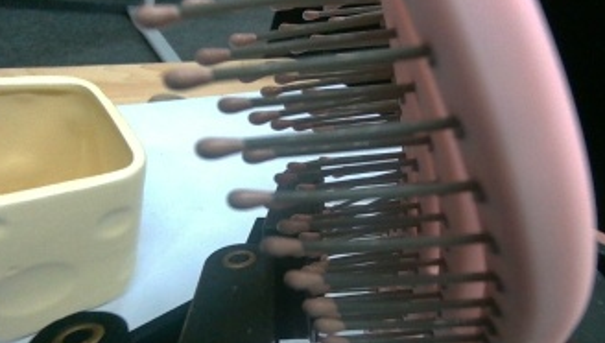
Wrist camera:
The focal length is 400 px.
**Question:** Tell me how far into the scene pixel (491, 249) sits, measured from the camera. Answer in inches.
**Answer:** 2.0 in.

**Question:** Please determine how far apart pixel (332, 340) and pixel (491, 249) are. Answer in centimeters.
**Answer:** 3.7 cm.

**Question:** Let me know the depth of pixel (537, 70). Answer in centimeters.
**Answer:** 4.1 cm.

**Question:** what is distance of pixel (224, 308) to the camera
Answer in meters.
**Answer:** 0.064 m.

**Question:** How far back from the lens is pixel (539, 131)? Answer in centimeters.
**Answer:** 4.2 cm.

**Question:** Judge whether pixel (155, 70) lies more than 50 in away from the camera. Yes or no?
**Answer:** No.

